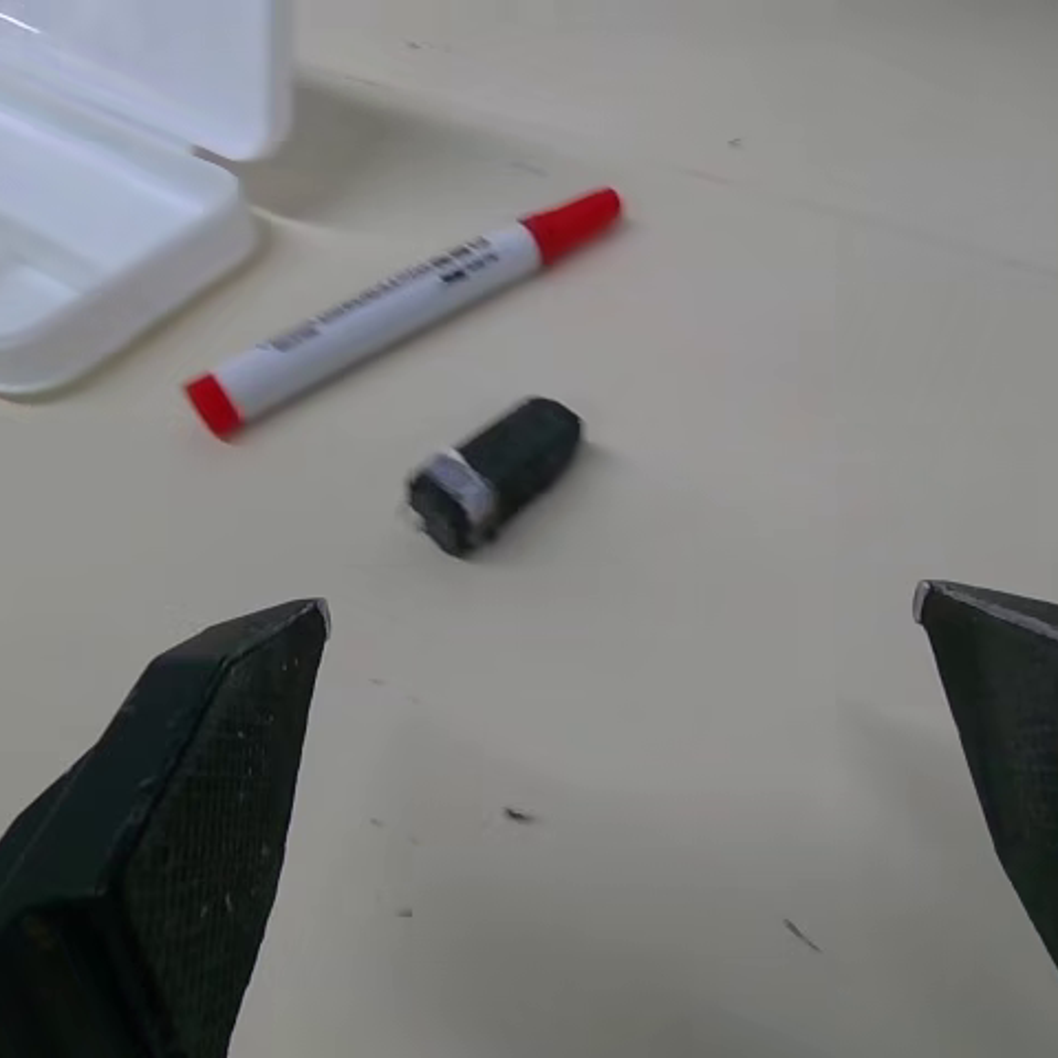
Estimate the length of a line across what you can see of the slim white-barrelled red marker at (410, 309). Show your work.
Physical size: about 1.5 cm
Edge pixels: (392, 276), (420, 328)
Size in the image = sqrt((420 - 392)^2 + (328 - 276)^2) = 59 px
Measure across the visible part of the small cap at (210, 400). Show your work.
Physical size: about 1.5 cm
Edge pixels: (195, 379), (233, 433)
Size in the image = sqrt((233 - 195)^2 + (433 - 379)^2) = 66 px
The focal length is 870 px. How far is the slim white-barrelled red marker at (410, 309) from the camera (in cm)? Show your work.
Depth = focal length * physical size / size in the image = 870 * 1.5 / 59 = 22.1 cm
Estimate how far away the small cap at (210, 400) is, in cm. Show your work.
Depth = focal length * physical size / size in the image = 870 * 1.5 / 66 = 19.8 cm
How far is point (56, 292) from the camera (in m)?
0.228
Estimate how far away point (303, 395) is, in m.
0.211
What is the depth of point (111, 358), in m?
0.221
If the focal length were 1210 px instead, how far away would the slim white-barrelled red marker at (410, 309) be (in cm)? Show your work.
Depth = focal length * physical size / size in the image = 1210 * 1.5 / 59 = 30.8 cm
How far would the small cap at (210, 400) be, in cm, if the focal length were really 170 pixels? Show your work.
Depth = focal length * physical size / size in the image = 170 * 1.5 / 66 = 3.9 cm
